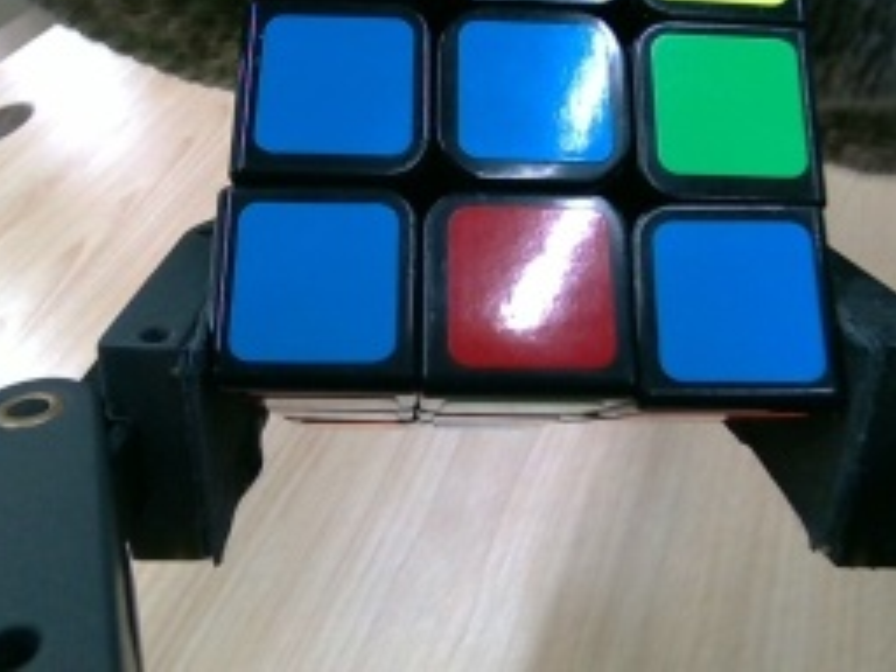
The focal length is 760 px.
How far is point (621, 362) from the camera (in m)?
0.074
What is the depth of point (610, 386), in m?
0.074
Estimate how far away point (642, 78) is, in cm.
8.1
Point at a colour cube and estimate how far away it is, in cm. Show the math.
Pixel: (523, 225)
Endpoints: (236, 136), (813, 136)
Size in pixels = 813 - 236 = 577 px
Physical size ≈ 6.1 cm
Distance = focal length * physical size / size in pixels = 760 * 6.1 / 577 = 8.0 cm
